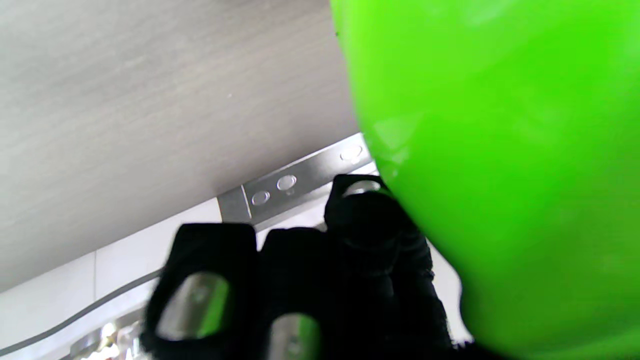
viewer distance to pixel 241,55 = 6 inches
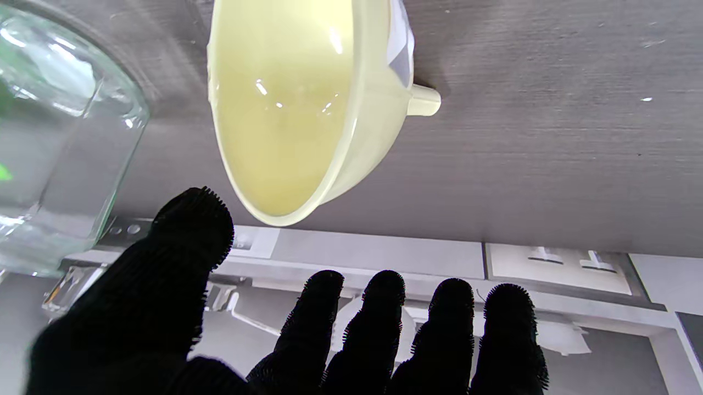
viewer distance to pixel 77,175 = 7 inches
